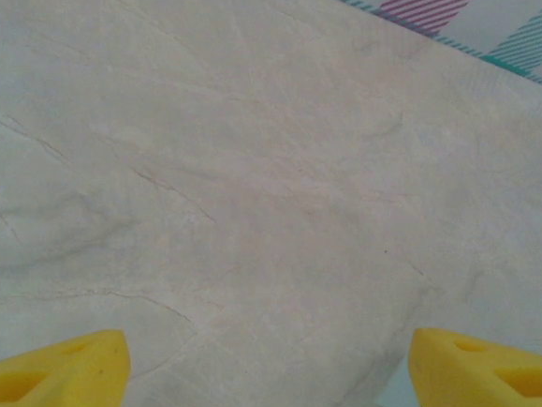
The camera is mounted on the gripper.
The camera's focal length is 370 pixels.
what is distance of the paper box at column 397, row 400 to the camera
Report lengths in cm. ~21 cm.
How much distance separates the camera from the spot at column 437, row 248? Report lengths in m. ~0.27 m.
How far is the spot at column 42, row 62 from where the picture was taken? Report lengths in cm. ~19 cm.
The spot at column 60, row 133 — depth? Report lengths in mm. ~184 mm.
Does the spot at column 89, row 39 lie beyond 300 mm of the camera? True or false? False.
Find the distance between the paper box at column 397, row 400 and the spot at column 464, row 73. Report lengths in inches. ~14 in.
